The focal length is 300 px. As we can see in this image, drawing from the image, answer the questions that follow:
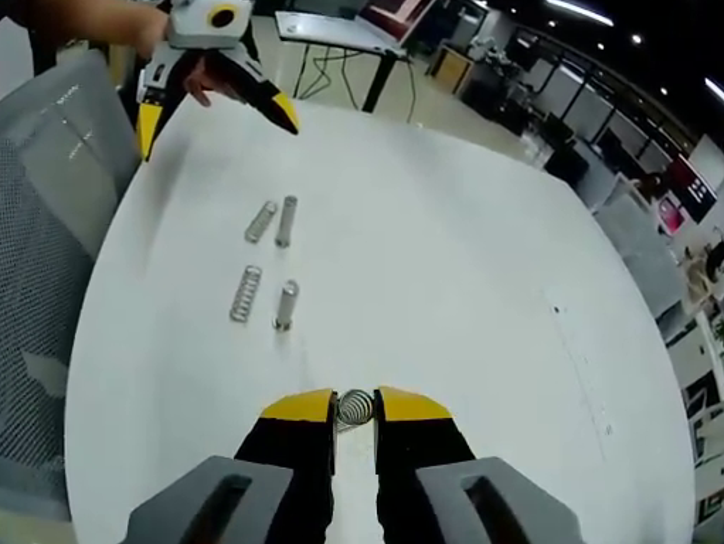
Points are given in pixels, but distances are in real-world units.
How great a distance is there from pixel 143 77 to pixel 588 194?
4.524 m

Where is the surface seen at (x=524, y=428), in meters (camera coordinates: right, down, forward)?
(0.174, 0.166, 0.254)

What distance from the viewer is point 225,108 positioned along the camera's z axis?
1.432ft

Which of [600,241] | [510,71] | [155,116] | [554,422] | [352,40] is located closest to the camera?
[155,116]

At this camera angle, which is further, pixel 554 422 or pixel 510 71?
pixel 510 71

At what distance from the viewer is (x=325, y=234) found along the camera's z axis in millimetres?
325

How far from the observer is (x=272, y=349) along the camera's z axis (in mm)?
228

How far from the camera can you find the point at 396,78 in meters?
3.420

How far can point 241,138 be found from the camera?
39.1 cm

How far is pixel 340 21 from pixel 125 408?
0.927 metres

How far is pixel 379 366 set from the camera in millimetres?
251

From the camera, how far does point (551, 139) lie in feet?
12.148

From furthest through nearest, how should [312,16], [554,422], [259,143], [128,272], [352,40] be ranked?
[312,16], [352,40], [259,143], [554,422], [128,272]

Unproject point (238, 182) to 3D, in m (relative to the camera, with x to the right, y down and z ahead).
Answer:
(-0.148, -0.109, 0.331)

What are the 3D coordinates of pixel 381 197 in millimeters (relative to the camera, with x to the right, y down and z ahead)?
(28, -102, 405)

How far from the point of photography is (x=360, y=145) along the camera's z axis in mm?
486

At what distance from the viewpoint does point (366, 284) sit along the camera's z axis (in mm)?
302

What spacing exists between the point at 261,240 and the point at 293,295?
115 mm

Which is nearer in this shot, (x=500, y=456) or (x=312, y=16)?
(x=500, y=456)

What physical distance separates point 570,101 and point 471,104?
5.866ft

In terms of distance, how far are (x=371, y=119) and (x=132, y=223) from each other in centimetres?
50.7

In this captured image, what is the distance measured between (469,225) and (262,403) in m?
0.379

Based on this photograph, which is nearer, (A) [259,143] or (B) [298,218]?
(B) [298,218]
